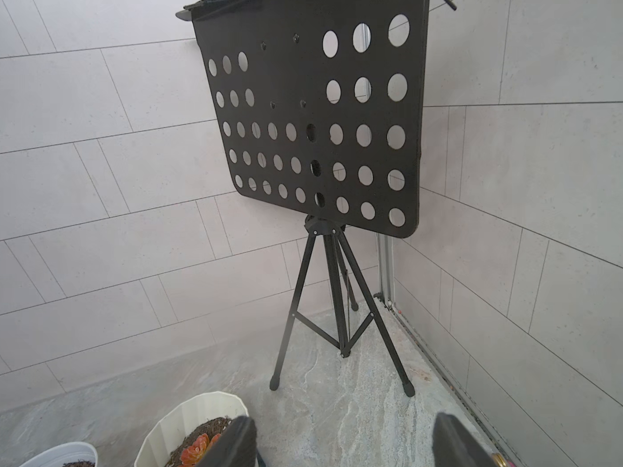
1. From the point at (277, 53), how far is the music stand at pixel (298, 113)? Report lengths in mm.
Estimated: 72 mm.
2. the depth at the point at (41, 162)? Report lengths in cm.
Estimated at 58.9 cm.
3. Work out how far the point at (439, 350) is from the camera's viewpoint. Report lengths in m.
Estimated at 0.613 m.
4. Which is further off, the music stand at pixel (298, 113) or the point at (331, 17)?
the music stand at pixel (298, 113)
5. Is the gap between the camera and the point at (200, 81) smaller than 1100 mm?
yes
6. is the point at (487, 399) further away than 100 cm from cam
no
